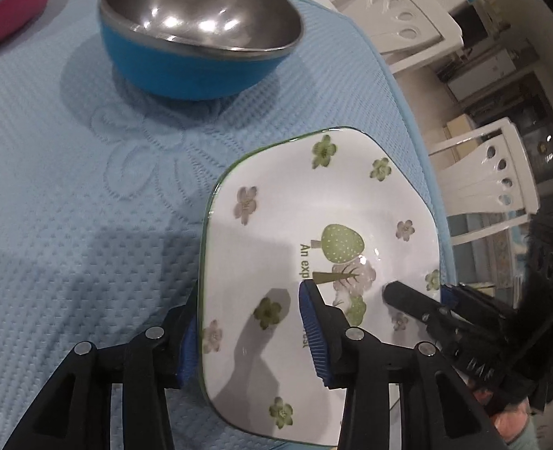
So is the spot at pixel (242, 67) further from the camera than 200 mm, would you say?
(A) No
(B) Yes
A
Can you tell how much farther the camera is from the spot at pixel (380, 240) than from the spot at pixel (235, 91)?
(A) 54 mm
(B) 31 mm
A
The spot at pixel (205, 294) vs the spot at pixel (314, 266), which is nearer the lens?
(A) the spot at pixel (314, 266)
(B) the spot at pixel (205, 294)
B
